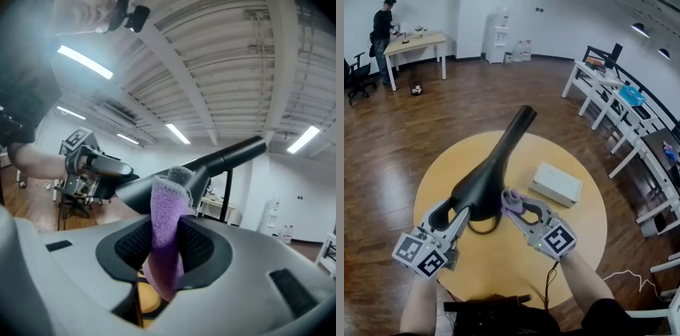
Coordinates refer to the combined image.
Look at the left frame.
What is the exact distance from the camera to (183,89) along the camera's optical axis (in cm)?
147.3

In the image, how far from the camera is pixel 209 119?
2.419 metres

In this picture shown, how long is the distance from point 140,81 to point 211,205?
412.2 cm

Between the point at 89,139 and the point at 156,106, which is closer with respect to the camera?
the point at 89,139

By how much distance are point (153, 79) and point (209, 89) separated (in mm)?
1183

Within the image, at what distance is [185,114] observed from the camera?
8.786 feet

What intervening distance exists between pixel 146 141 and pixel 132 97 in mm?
3331

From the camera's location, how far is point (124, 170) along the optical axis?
0.177 m

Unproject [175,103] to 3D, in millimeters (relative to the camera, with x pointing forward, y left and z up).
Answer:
(2307, -204, 1693)

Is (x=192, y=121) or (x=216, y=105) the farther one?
(x=192, y=121)

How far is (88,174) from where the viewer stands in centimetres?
18.9

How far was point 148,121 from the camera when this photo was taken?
309.6cm

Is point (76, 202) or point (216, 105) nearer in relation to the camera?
point (76, 202)

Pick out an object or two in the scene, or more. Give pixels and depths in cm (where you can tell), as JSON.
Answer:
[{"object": "lamp", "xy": [219, 159]}, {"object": "cloth", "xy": [167, 226], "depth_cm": 8.7}]

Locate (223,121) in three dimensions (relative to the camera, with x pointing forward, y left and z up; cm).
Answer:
(243.5, -155.4, 131.8)

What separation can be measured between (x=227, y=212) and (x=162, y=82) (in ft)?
13.123

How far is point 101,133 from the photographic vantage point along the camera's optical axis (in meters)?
4.428

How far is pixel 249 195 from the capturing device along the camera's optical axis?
2.334 m
